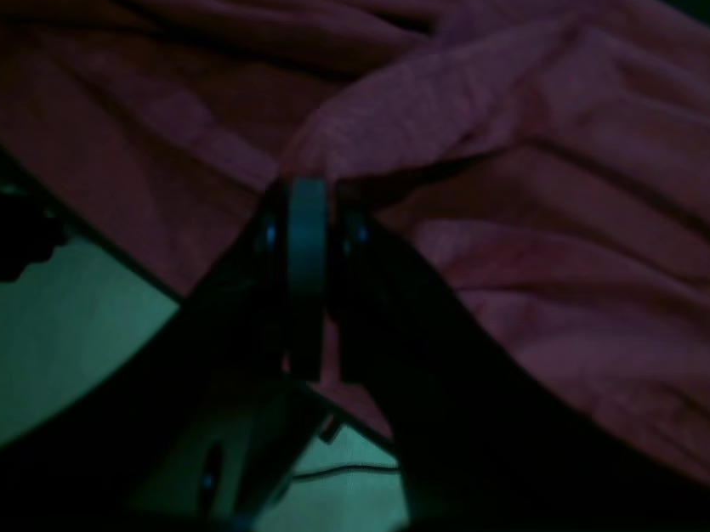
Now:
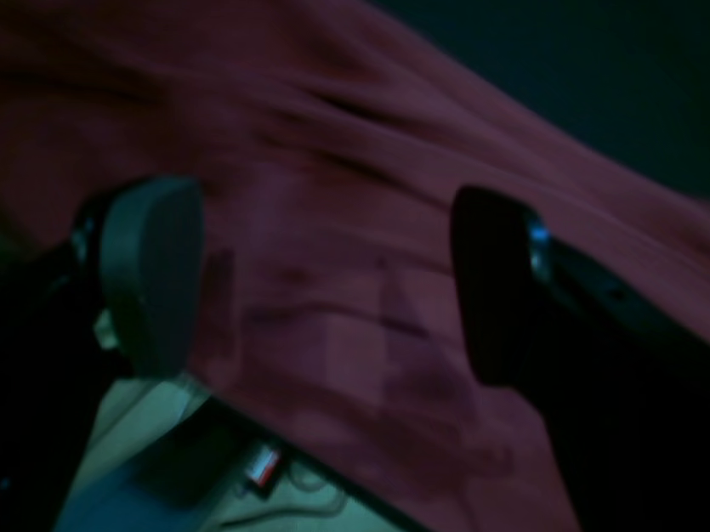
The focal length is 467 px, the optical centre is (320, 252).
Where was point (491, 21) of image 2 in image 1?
out of view
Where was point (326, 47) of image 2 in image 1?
out of view
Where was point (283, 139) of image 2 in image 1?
[353, 72]
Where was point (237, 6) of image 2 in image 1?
out of view
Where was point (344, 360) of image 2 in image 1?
hidden
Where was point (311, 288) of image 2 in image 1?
hidden
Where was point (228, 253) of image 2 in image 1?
hidden
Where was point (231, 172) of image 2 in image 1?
[291, 117]
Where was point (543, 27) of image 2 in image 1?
out of view
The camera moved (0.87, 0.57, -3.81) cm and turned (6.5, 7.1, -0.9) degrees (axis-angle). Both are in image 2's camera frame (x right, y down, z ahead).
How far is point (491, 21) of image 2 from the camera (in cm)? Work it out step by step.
Same point in image 1: out of view, so can't triangulate
Depth by eye ~ 20.9 cm
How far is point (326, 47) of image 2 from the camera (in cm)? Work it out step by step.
Same point in image 1: out of view, so can't triangulate
Depth by eye ~ 22.1 cm
